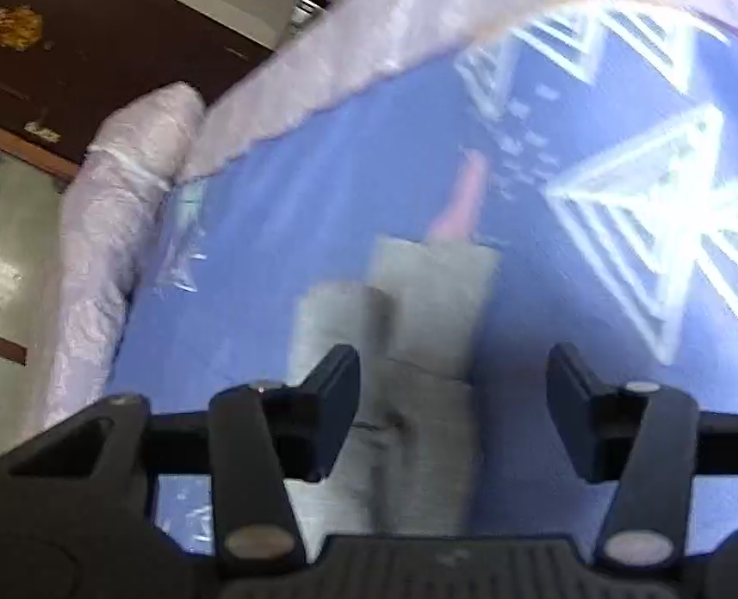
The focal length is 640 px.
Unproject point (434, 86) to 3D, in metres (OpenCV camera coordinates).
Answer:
(0.033, -0.110, 0.319)

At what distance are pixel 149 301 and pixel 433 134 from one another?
2.109ft

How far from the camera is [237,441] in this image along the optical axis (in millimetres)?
84

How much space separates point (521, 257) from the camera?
0.732ft

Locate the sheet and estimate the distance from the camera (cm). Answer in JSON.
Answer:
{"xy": [547, 274], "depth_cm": 21.2}

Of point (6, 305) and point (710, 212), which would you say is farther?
point (6, 305)

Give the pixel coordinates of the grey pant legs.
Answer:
[411, 335]

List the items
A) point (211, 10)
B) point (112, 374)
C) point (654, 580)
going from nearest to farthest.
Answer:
point (654, 580) < point (112, 374) < point (211, 10)

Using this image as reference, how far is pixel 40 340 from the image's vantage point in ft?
3.933

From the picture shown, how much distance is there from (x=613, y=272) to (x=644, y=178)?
34 mm

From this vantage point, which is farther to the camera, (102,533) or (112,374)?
(112,374)

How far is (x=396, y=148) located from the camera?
337 mm

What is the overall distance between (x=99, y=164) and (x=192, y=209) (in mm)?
273

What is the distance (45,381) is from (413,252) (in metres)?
0.909

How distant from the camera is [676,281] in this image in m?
0.182

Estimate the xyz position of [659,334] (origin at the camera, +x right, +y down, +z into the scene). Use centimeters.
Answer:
(8.7, 1.2, 18.1)

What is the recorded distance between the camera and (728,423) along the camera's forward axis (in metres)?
0.085

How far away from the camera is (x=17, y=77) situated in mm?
2121

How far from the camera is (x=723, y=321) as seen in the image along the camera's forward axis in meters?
0.174
